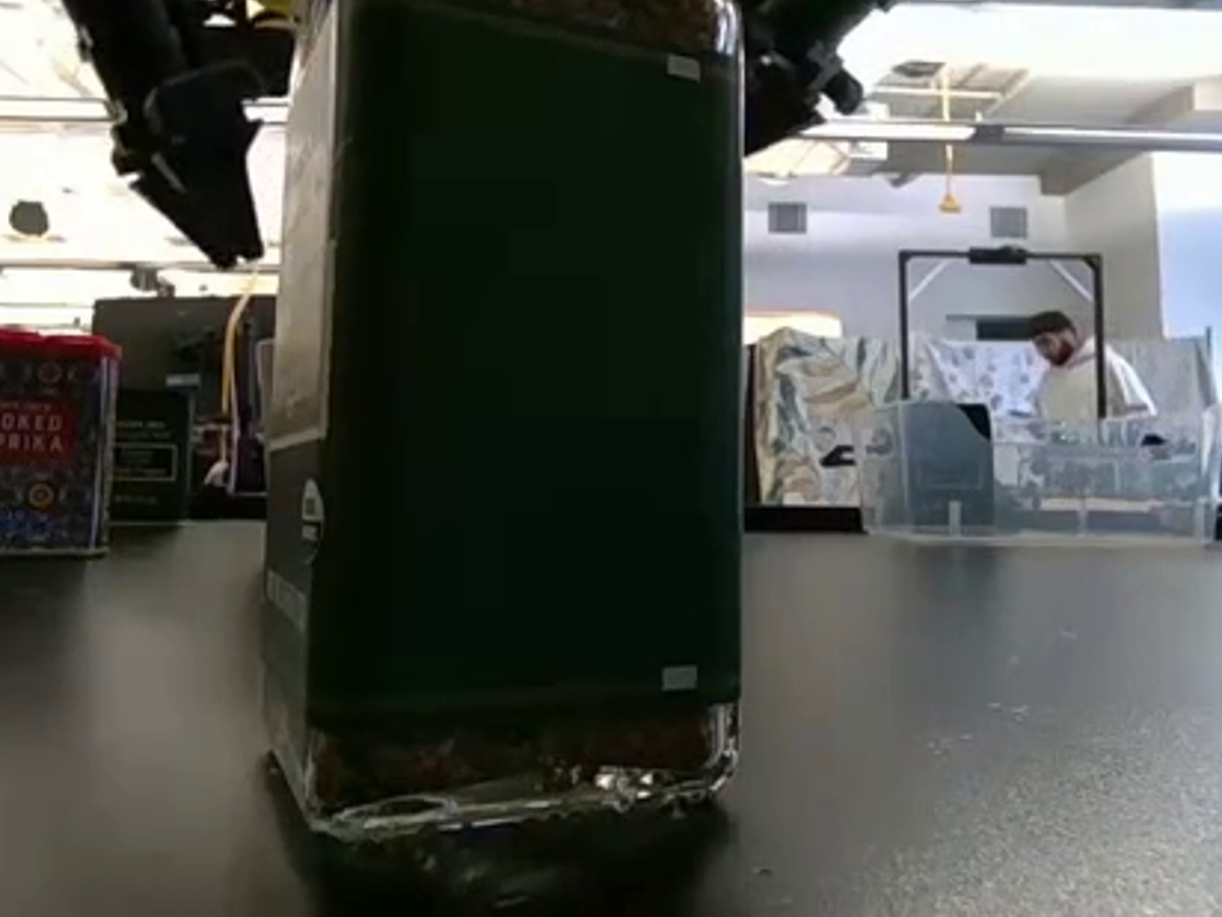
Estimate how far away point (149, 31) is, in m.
0.527
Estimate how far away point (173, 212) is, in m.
0.595
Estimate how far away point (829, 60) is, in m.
0.561
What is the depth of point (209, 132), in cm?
50.9
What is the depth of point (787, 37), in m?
0.542
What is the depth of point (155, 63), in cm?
53.0
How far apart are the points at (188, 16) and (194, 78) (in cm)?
8.8
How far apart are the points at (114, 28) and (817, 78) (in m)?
0.418
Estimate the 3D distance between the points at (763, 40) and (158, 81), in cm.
30.4
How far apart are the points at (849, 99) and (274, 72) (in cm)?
35.3
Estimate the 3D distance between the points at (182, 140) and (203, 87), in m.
0.036
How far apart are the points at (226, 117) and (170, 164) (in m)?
0.039
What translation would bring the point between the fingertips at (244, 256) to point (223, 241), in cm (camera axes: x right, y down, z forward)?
-2.0, -1.2, 2.2
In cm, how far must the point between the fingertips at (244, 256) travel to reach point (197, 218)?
4.6
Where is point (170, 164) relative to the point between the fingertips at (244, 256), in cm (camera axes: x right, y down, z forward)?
-1.5, -3.9, -7.4
